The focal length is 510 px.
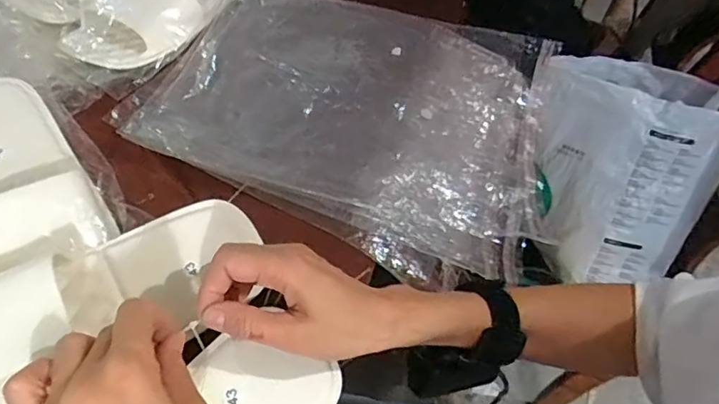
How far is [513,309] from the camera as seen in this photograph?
1.193 ft

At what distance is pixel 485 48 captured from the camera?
1.992ft

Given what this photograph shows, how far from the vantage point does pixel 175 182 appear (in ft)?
1.471

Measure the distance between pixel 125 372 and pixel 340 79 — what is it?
0.357m

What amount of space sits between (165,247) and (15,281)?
0.323 ft

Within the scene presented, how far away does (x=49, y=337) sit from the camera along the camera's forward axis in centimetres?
28.7

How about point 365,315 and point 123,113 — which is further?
point 123,113

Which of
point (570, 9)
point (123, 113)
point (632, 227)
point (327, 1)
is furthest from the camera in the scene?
point (570, 9)

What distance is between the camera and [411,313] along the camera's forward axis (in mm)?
337

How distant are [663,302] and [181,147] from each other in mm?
396

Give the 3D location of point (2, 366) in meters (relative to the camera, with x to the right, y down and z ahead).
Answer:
(-0.196, 0.090, 0.275)

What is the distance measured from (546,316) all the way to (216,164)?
29.1 cm

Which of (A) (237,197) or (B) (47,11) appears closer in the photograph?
(A) (237,197)

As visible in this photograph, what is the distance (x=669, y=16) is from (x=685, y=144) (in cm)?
54.9

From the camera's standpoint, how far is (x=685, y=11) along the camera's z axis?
1.059 m

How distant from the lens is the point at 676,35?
1.112m

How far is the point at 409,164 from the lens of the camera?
493mm

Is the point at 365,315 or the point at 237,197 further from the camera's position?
the point at 237,197

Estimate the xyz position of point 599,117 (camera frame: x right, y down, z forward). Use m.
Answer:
(0.323, -0.116, 0.705)

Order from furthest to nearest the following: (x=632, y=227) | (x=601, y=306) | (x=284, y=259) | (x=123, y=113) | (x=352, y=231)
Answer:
(x=632, y=227)
(x=123, y=113)
(x=352, y=231)
(x=601, y=306)
(x=284, y=259)

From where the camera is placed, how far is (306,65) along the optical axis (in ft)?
1.750

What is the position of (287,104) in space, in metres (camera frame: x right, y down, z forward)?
(-0.073, -0.098, 0.502)

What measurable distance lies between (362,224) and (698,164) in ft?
1.662
